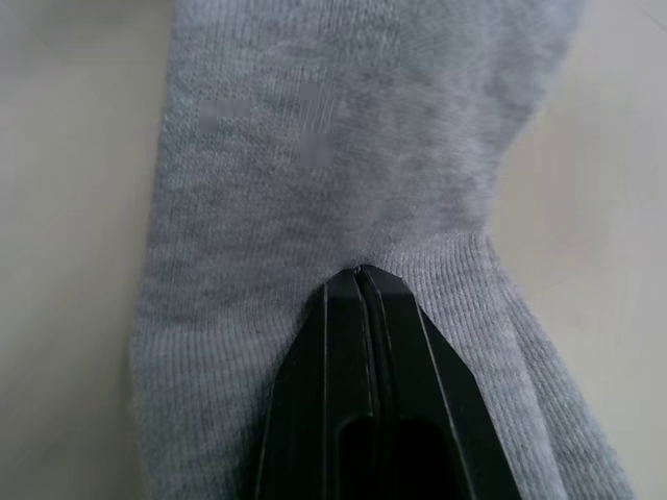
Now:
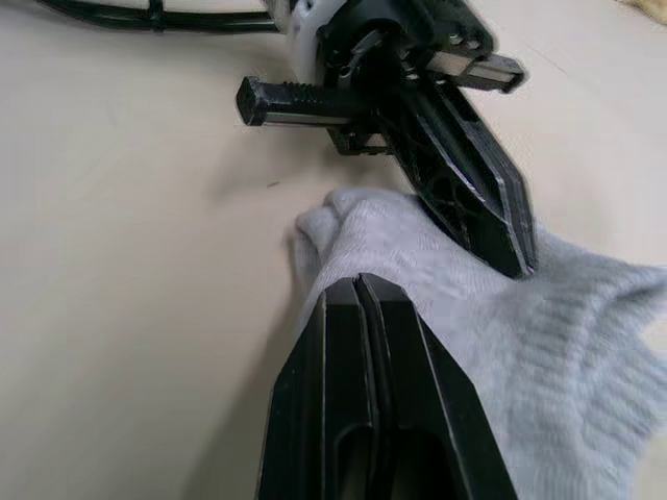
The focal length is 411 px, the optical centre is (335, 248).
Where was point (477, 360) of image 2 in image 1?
moved
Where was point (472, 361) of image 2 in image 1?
moved
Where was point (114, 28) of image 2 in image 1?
out of view
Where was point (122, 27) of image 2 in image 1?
out of view
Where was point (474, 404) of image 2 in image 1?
on the gripper
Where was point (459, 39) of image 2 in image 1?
moved
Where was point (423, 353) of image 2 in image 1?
on the gripper
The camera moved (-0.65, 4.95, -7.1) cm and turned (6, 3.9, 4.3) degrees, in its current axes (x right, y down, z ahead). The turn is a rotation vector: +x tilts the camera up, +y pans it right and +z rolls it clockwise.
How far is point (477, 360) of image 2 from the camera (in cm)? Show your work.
Match in image 1: it moved, so can't triangulate
Estimated depth: about 9.8 cm
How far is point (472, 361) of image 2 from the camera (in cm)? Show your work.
Match in image 1: it moved, so can't triangulate
Estimated depth: about 9.7 cm
